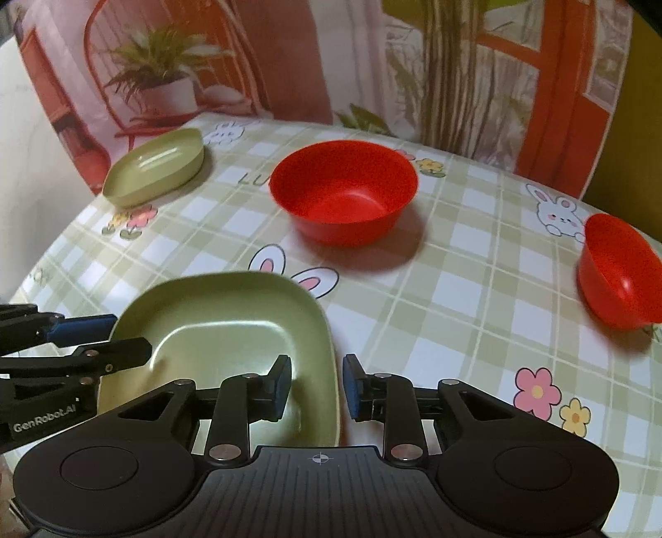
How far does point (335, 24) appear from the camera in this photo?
0.924 ft

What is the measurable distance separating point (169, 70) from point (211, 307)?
507mm

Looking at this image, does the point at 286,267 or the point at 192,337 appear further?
the point at 286,267

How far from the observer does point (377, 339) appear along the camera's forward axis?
0.203 metres

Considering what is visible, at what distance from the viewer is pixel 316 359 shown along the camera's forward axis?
16.4 cm

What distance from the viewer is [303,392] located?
161 millimetres

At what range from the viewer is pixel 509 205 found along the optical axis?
26.8 cm

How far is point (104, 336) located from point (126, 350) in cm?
3.8

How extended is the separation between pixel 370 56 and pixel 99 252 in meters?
0.405

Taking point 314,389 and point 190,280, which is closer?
point 314,389

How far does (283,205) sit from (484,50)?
0.296 m

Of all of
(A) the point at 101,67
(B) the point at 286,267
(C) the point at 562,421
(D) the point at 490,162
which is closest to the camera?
(C) the point at 562,421

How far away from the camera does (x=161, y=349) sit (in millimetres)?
184

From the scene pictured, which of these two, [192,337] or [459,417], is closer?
[459,417]

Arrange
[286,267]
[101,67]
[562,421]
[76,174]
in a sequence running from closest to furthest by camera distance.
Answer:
[562,421] → [286,267] → [101,67] → [76,174]

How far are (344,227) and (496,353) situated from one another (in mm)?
138

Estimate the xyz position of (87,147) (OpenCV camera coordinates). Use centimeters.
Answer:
(-63.8, -40.2, 62.5)

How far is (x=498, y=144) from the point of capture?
12.61 inches

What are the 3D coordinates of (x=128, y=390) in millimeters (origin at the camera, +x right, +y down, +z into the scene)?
(-116, 61, 159)

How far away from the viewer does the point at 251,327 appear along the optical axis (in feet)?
0.627

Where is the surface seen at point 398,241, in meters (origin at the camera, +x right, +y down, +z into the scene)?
(0.069, -0.042, 0.251)

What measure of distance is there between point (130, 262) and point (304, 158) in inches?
7.81

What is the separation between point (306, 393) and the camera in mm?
160
